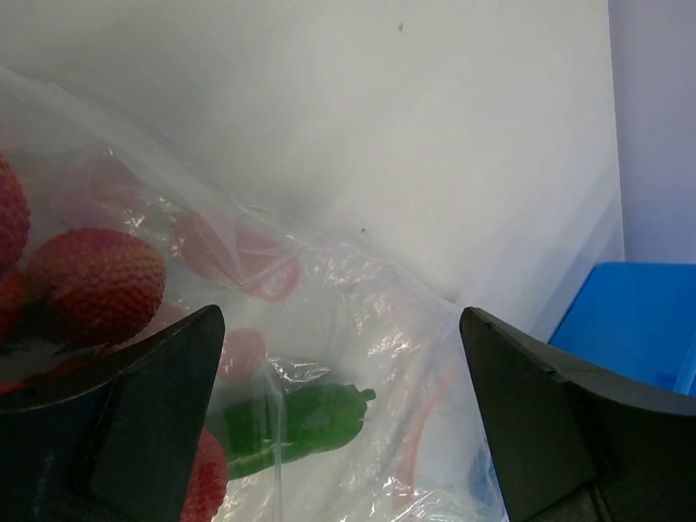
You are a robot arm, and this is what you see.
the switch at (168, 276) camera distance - not found
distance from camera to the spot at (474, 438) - 379 millimeters
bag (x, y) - (375, 315)
